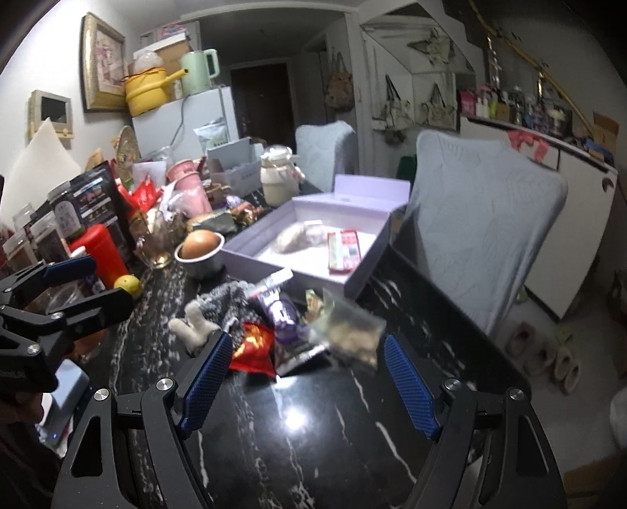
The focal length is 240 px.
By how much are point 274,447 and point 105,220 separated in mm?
549

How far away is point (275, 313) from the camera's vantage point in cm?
25.5

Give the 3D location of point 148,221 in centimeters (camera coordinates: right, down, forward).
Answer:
(-39.6, -8.5, 48.3)

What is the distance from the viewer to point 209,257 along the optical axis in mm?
377

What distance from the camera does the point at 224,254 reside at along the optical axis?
0.374 meters

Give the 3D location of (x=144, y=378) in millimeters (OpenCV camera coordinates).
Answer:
(-226, 163, 234)

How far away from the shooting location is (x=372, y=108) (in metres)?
1.778

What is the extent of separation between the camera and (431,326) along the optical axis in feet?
0.908

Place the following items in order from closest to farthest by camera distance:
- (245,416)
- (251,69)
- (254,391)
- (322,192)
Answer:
(245,416)
(254,391)
(322,192)
(251,69)

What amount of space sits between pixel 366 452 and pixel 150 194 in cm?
71.8

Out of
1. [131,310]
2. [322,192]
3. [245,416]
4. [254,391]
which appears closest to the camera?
[131,310]

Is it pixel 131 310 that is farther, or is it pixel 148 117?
pixel 148 117

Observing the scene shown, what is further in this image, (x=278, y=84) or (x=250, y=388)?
(x=278, y=84)

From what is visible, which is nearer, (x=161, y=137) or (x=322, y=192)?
(x=322, y=192)

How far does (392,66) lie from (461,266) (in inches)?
82.53

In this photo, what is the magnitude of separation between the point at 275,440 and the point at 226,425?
0.055m

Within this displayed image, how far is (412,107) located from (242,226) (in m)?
2.183

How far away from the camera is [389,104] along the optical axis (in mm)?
1753

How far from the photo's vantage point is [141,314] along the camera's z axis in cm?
34.1

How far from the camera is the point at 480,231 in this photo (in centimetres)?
45.9

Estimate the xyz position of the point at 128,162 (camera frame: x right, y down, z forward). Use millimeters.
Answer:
(-637, -330, 617)

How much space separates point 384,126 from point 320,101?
1466 millimetres

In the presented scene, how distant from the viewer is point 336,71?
1.929 metres
